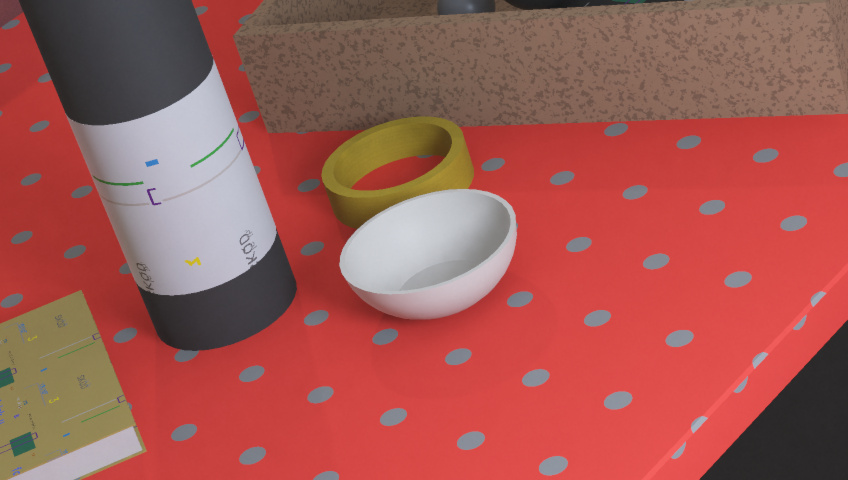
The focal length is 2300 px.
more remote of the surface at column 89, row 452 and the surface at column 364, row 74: surface at column 364, row 74
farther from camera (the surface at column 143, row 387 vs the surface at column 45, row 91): surface at column 45, row 91
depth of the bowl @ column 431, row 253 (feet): 4
